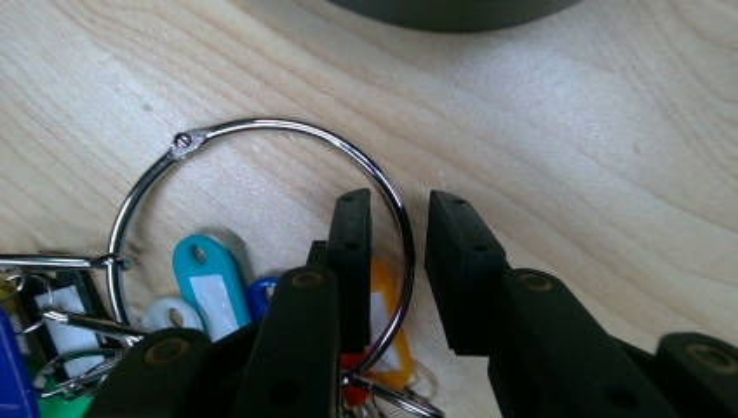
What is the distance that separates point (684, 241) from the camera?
117 mm

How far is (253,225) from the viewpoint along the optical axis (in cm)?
11.4

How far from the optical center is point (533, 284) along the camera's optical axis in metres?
0.07

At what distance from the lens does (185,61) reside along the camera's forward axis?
104 mm

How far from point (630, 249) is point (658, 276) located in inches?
0.53

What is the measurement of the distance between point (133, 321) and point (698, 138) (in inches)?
7.03

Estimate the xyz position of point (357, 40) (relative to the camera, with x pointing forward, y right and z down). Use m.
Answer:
(0.103, -0.003, -0.046)

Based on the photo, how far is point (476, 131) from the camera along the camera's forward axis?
109 mm

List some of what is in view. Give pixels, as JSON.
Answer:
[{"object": "large metal ring", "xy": [261, 126]}]

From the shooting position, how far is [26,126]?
0.351ft

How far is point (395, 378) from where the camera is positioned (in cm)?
11.9

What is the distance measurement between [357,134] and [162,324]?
83 millimetres

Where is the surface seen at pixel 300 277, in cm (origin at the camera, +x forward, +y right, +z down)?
(7.1, -1.3, 1.3)

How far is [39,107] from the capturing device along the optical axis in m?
0.11

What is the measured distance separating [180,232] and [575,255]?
12.2 centimetres
